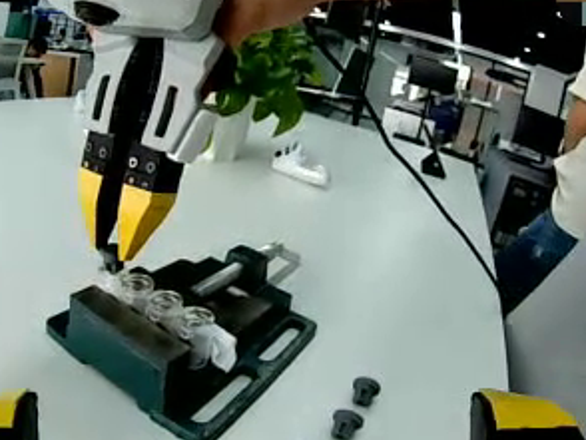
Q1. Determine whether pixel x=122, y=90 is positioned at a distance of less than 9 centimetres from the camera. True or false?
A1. False.

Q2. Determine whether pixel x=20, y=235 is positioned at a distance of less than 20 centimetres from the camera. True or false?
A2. False.

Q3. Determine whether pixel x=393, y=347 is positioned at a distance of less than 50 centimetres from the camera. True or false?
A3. True.

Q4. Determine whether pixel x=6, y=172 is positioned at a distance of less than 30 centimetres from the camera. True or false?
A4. False.

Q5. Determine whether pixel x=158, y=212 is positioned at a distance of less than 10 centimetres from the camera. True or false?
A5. False.

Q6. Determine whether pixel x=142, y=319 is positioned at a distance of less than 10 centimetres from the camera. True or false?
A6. False.

